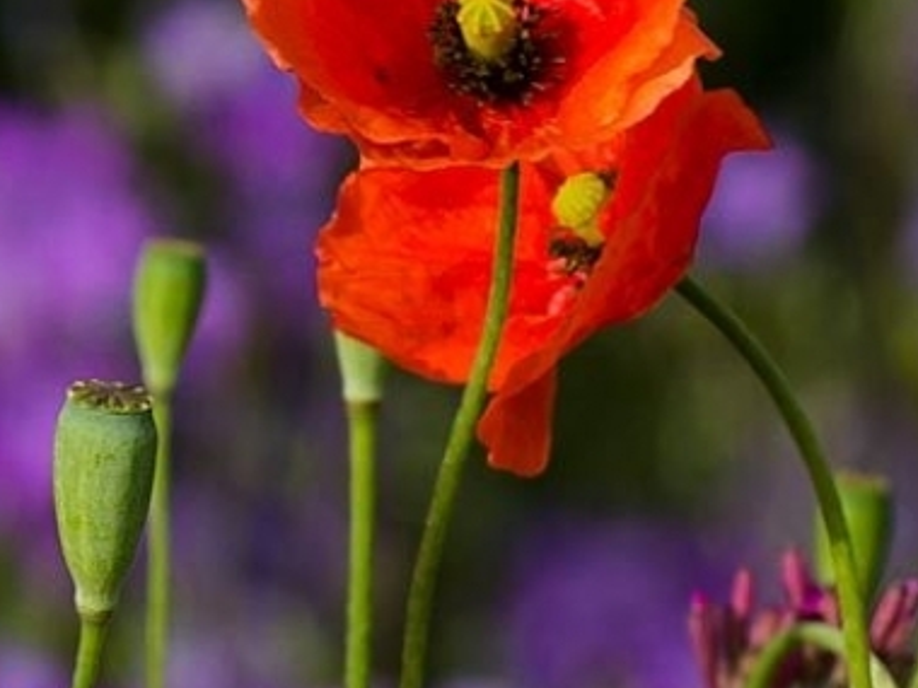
| the poppy seed pod at <102, 486> z-depth | 0.655 m |
| distance camera to pixel <440, 261> | 0.684 m |
| pixel <457, 235> depth value | 0.687 m |
| pixel <672, 177> depth (from camera) | 0.657 m |
